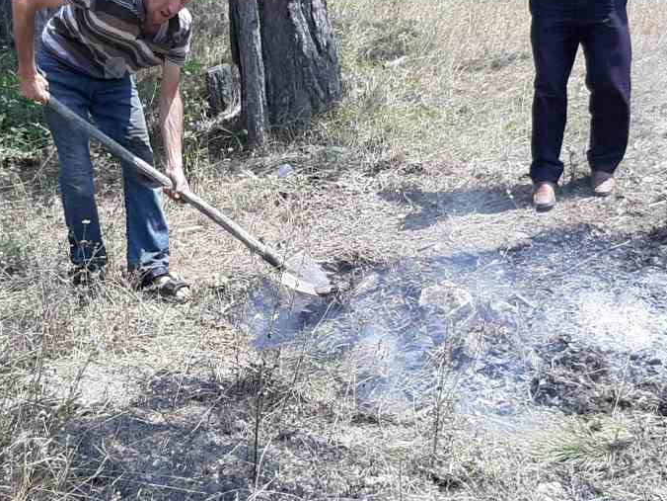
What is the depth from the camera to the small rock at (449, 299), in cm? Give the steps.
Edges: (421, 289), (473, 305)
True span across the view: about 20.0 cm
Span in the image = sqrt((473 - 421)^2 + (305 - 289)^2) = 54 px
Focal length: about 1110 px
Distance = focal length * true span / span in the image = 1110 * 20.0 / 54 = 411.1 cm
